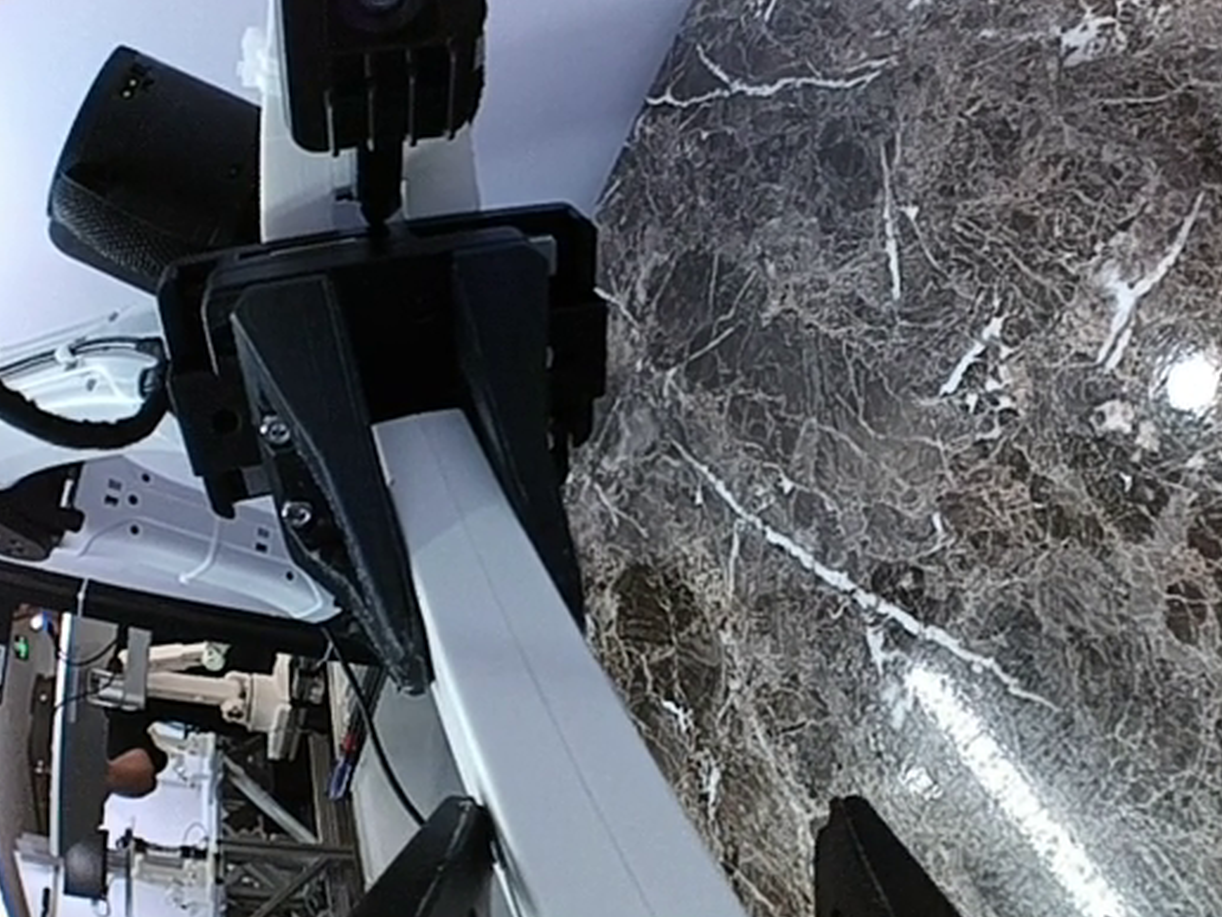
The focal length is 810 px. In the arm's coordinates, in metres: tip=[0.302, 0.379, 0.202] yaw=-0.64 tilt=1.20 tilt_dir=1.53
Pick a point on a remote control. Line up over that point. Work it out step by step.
Remote control: pixel (524, 662)
Going straight down, the gripper lands at: (1194, 749)
Offset right in the image ≈ -0.005 m
Offset up in the image ≈ 0.022 m
Image right, in the arm's axes = (cos(yaw), sin(yaw)) = (cos(-0.64), sin(-0.64)) = (0.802, -0.597)
Image up, in the arm's axes = (-sin(yaw), cos(yaw)) = (0.597, 0.802)
Move = offset right × image right + offset up × image up = -0.005 × (0.802, -0.597) + 0.022 × (0.597, 0.802) = (0.009, 0.021) m
Target = tip + move = (0.302, 0.379) + (0.009, 0.021) = (0.311, 0.400) m
Length of the move = √(0.009² + 0.021²) = 0.023 m
Lined up to begin with (within 0.02 m)? 0.023 ≥ 0.02, so no
